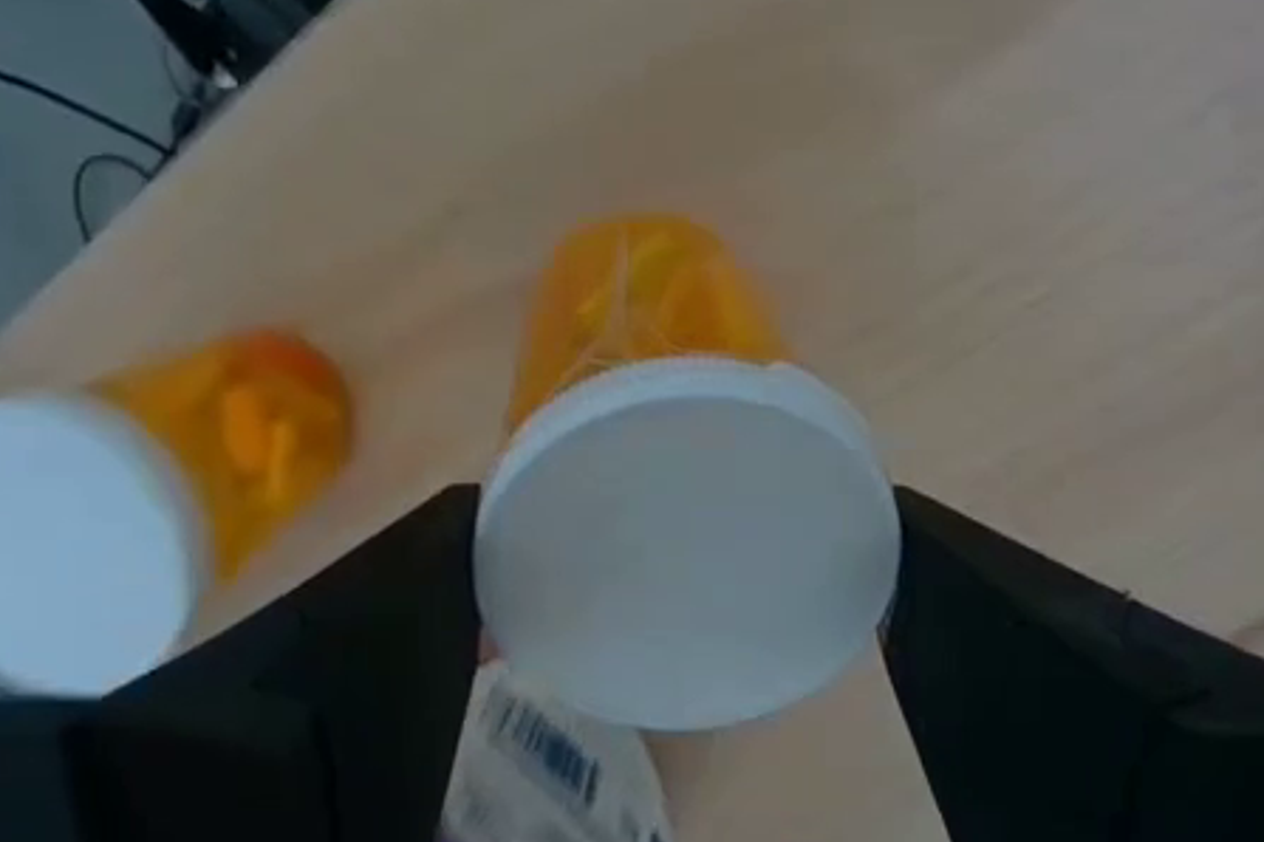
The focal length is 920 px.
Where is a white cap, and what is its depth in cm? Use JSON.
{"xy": [691, 524], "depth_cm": 9.0}
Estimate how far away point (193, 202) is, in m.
0.178
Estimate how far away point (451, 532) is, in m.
0.091
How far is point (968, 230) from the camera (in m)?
0.160
